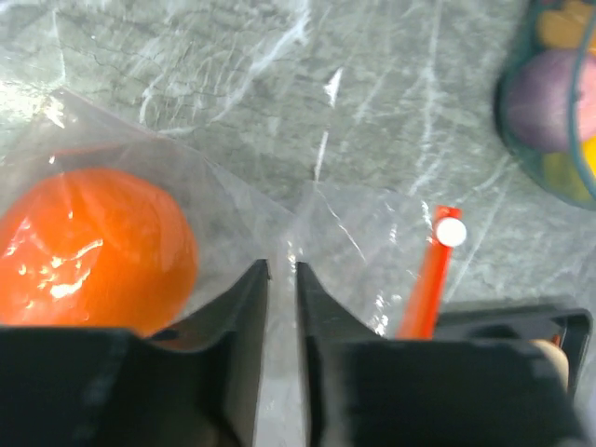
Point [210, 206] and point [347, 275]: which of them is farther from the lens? point [347, 275]
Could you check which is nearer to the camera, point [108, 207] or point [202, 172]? point [108, 207]
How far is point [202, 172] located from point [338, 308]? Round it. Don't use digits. five inches
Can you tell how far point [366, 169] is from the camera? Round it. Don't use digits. ten inches
